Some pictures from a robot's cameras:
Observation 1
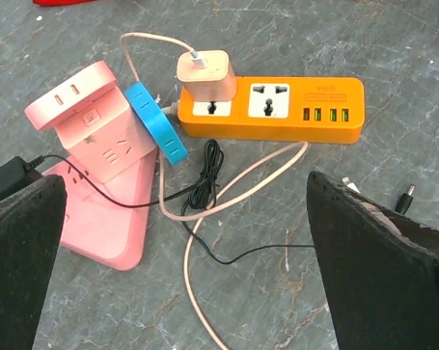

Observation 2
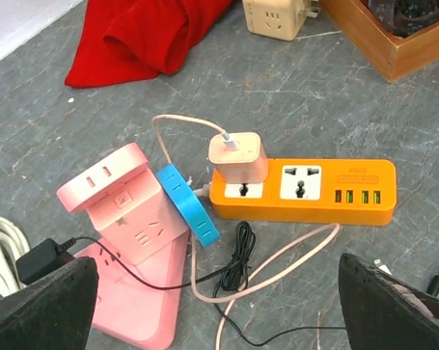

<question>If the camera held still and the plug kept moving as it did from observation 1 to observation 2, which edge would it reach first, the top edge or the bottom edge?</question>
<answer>the bottom edge</answer>
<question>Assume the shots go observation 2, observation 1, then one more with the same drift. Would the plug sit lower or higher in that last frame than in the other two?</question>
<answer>higher</answer>
